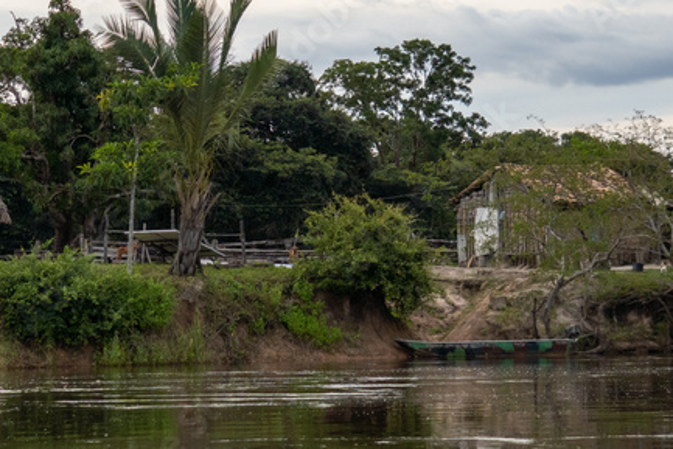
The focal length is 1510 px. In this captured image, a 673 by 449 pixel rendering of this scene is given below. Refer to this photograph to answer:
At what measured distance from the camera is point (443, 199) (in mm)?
72103

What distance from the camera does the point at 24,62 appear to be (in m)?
52.7

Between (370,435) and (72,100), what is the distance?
36667 mm

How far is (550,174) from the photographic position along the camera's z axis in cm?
4949

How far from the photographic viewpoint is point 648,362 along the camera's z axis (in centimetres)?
4100

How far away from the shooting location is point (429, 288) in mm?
48132

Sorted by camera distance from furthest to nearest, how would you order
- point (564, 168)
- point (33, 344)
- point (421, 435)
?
point (564, 168) > point (33, 344) > point (421, 435)

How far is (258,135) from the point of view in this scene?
68949 millimetres

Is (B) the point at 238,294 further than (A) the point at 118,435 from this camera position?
Yes

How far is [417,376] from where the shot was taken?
3444 centimetres

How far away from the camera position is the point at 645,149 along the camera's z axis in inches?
1927

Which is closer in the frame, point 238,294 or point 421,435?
point 421,435

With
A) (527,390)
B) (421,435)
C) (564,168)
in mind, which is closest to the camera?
(421,435)

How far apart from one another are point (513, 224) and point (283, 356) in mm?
9769

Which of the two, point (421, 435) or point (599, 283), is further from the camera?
point (599, 283)

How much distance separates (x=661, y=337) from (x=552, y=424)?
30.5 meters

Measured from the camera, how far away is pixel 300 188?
65.7 metres

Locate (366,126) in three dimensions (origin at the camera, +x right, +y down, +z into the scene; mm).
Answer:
(1521, -5091, 78574)

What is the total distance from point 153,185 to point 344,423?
3441cm

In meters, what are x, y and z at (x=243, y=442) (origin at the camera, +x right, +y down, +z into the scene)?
(-1.12, 2.61, 18.02)

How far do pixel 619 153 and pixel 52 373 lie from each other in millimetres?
20379

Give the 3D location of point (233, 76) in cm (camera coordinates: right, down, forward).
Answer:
(-303, -436, 4435)

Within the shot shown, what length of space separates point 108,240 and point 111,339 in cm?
1437
